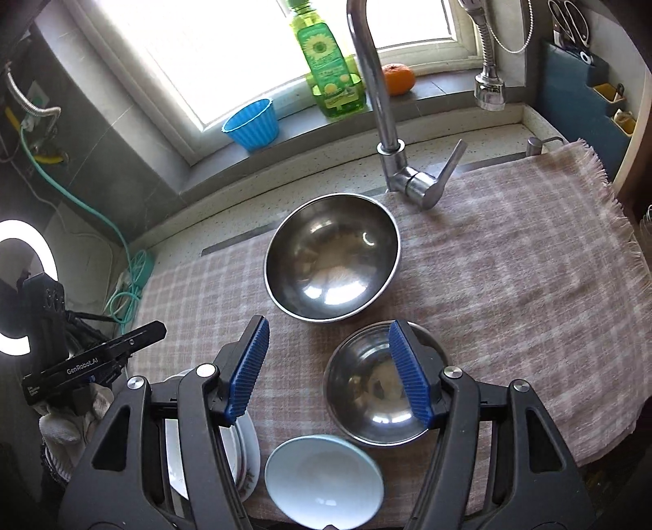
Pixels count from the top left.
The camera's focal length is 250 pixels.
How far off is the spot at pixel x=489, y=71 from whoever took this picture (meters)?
~0.217 m
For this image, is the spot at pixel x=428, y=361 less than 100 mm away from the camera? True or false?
true
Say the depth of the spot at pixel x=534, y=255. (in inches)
~8.9 in
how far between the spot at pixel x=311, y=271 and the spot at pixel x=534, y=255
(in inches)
~10.7 in
